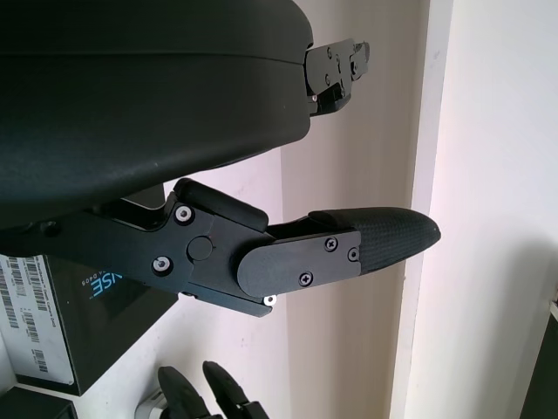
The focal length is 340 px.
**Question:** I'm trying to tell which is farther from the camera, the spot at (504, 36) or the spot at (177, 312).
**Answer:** The spot at (504, 36).

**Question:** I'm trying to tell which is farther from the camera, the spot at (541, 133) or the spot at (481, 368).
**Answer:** The spot at (481, 368).

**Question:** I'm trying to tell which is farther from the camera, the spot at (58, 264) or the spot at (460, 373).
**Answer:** The spot at (460, 373).

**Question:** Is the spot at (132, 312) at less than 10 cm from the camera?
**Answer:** No.

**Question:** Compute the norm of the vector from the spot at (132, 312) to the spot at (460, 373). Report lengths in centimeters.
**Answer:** 69.3 cm.

